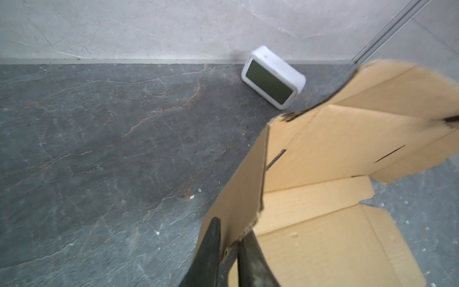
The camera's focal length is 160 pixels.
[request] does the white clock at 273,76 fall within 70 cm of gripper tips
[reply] Yes.
